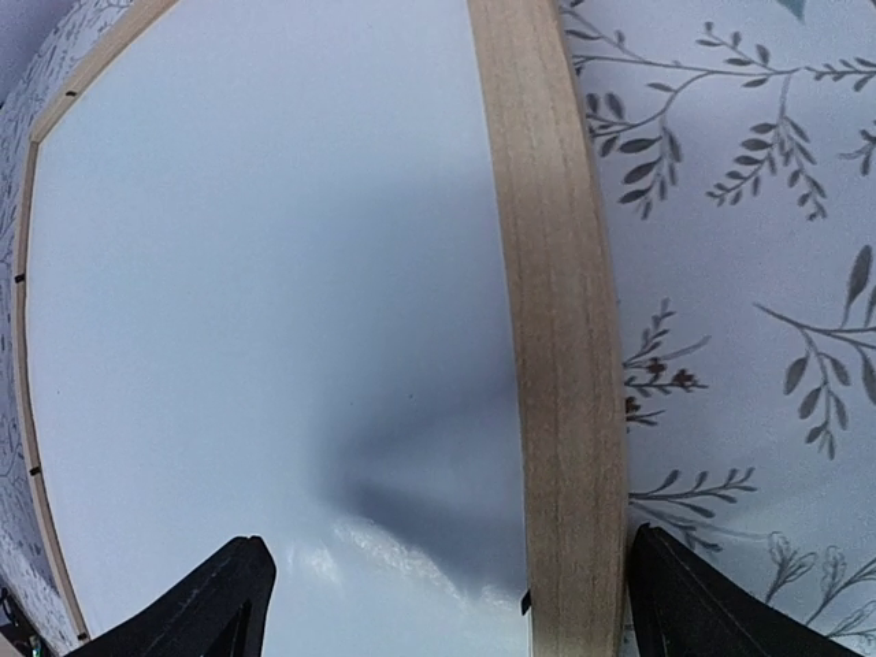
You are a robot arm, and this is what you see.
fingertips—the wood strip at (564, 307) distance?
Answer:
The wood strip at (564, 307) is located 6.2cm from the end effector's fingertips.
